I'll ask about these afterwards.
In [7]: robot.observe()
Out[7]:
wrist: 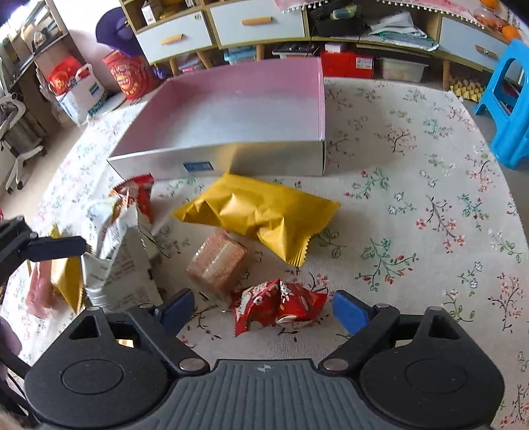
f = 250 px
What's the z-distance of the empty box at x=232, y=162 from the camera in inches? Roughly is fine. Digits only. 9
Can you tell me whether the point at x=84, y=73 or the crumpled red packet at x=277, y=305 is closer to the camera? crumpled red packet at x=277, y=305
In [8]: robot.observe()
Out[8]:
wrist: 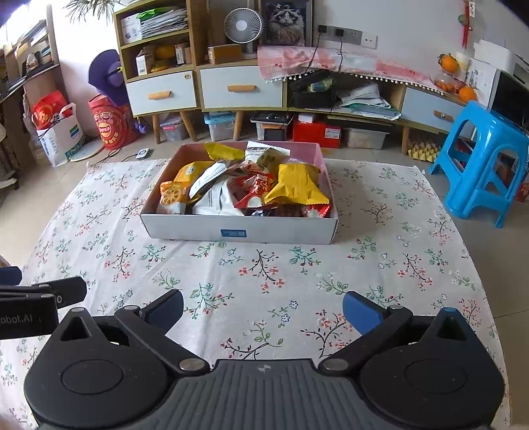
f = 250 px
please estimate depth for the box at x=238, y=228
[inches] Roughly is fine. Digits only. 12
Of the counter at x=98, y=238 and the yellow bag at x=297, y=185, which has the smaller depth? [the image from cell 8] yellow bag
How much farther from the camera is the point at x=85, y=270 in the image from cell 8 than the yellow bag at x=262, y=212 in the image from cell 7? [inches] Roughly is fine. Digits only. 5
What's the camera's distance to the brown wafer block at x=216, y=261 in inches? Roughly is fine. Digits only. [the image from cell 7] 7
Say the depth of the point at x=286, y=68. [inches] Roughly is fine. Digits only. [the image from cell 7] 12
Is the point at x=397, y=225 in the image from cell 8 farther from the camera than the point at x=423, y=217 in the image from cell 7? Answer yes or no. yes
